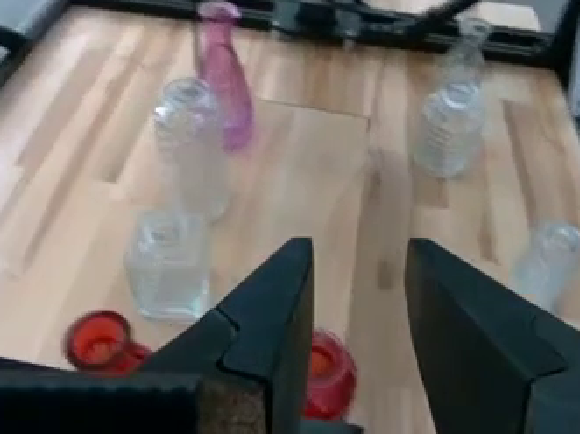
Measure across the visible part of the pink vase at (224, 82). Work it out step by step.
Real size ≈ 15.4 cm
Edges: (212, 0), (234, 149)
Size in the image = √((234 − 212)² + (149 − 0)²) = 151 px
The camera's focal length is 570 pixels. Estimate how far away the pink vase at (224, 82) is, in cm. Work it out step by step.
Depth = focal length × real size / size in the image = 570 × 15.4 / 151 = 58.1 cm
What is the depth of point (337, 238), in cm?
52.3
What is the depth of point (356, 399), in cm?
46.2
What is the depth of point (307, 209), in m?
0.544
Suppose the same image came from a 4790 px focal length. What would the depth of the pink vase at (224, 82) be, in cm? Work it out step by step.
Depth = focal length × real size / size in the image = 4790 × 15.4 / 151 = 488.5 cm
